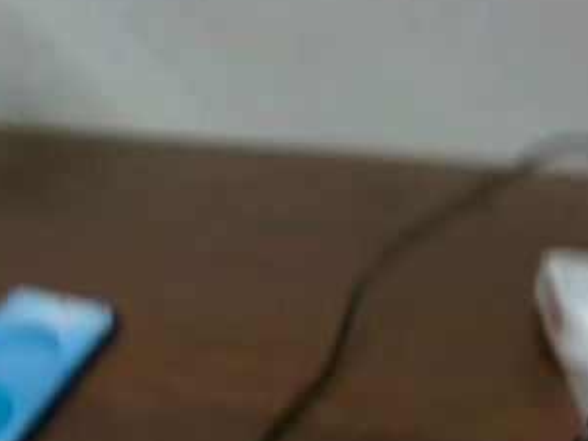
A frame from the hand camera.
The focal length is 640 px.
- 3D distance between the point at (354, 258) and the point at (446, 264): 6 centimeters.
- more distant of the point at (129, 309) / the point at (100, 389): The point at (129, 309).
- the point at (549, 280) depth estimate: 37 centimeters.
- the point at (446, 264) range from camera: 45 centimeters.
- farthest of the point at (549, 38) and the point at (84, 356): The point at (549, 38).
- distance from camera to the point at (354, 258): 45 centimeters.
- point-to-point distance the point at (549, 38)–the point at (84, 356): 45 centimeters.
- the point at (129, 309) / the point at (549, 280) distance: 25 centimeters.
